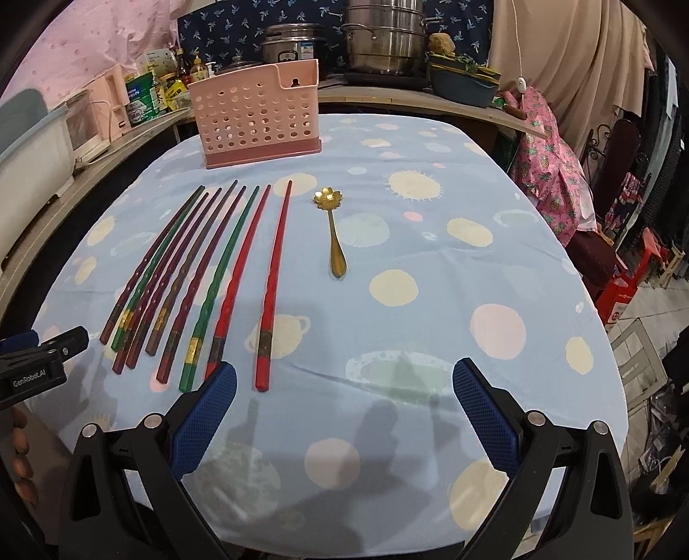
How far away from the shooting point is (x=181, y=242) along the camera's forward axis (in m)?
0.24

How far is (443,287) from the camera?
0.631 feet

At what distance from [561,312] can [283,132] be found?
1.296ft

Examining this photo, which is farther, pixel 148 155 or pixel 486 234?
pixel 148 155

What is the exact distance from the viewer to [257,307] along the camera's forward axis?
0.18m

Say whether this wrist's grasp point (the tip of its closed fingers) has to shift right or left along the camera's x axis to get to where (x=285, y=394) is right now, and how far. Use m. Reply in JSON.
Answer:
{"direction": "left", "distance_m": 0.037}

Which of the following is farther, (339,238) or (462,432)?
(339,238)

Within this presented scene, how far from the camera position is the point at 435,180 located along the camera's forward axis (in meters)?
0.30

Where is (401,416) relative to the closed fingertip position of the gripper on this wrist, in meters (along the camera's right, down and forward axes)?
(0.030, 0.035, 0.007)

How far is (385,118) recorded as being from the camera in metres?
0.50

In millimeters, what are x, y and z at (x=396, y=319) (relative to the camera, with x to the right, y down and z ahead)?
(34, 20, 176)

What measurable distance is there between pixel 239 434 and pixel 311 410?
45 mm

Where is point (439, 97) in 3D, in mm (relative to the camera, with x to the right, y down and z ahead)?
(289, -596, 635)

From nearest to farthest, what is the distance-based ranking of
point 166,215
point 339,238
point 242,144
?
point 339,238
point 166,215
point 242,144

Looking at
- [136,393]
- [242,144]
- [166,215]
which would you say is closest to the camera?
[136,393]

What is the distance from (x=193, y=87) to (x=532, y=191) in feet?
3.10

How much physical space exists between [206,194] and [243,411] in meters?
0.27

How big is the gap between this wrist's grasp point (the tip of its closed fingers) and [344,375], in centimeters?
2.8

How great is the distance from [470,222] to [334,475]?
246 millimetres

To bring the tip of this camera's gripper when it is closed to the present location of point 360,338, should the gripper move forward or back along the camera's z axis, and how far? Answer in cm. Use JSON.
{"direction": "forward", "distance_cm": 3.9}

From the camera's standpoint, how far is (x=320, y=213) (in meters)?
0.25

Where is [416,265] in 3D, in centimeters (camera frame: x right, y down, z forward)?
(5.6, -1.9, 20.7)

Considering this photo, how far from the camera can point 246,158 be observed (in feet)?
1.13

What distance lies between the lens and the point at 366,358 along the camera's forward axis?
0.16 meters

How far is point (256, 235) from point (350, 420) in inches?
7.06

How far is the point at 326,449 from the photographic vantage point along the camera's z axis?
12.5cm

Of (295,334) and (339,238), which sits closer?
(295,334)
